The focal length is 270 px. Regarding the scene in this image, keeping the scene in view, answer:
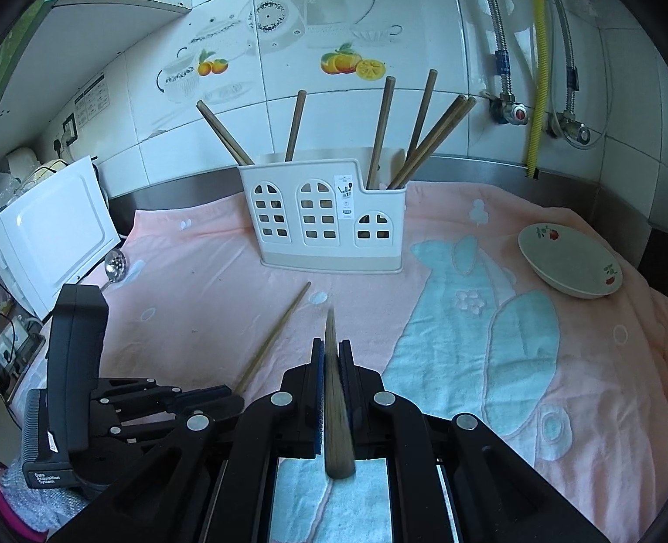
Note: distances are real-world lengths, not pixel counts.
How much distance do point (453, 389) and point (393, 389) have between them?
1.99 inches

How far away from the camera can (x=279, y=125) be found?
398mm

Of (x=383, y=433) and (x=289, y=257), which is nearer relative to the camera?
(x=383, y=433)

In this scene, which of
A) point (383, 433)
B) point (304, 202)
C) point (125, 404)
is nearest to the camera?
point (383, 433)

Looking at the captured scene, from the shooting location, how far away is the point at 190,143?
0.429 m

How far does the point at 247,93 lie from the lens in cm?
36.6

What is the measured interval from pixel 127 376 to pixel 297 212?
273 millimetres

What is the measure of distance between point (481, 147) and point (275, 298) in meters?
0.396

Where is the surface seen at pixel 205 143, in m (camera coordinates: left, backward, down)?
(0.242, -0.427, -0.246)

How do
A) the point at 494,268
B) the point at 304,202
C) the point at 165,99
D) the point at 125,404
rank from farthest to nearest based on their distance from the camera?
the point at 165,99 → the point at 494,268 → the point at 304,202 → the point at 125,404

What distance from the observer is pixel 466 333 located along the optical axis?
0.772 feet

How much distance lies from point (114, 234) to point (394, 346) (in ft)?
2.134

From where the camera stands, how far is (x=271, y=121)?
0.395 metres

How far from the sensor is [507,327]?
0.764 ft

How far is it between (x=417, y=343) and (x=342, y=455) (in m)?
0.190

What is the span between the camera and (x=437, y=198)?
0.390 meters

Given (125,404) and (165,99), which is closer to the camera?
(125,404)

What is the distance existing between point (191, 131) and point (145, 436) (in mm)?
507

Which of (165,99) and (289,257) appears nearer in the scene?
(289,257)

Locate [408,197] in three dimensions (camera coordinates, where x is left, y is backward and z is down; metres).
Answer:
(-0.117, -0.399, -0.116)

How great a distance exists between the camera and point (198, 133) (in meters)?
0.415

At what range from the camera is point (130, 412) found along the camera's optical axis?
0.414ft

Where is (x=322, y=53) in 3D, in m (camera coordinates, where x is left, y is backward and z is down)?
(0.015, -0.315, -0.338)
